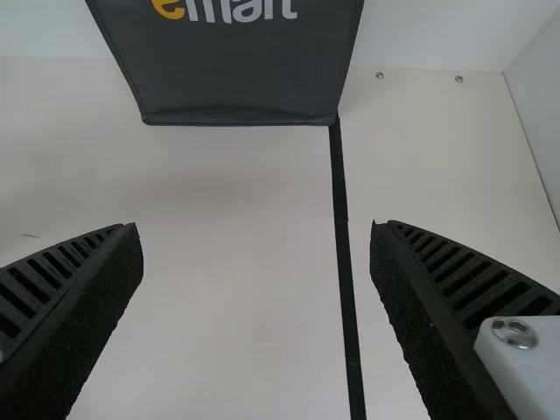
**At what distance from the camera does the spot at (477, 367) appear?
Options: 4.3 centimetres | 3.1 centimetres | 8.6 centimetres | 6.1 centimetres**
6.1 centimetres

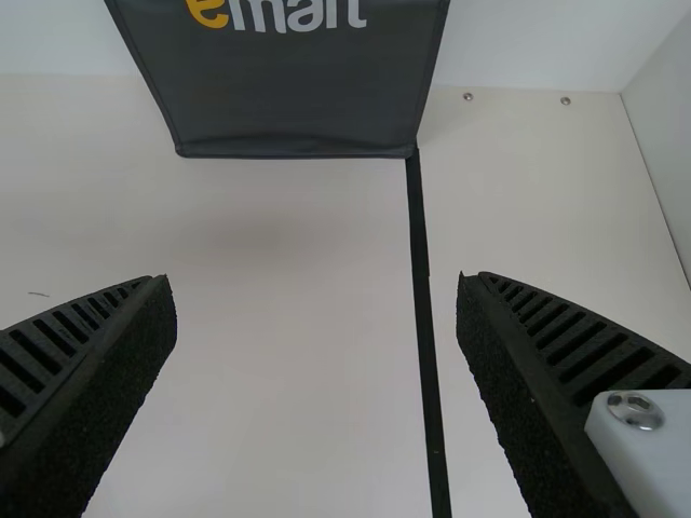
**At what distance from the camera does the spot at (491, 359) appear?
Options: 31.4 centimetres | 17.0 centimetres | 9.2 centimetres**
9.2 centimetres

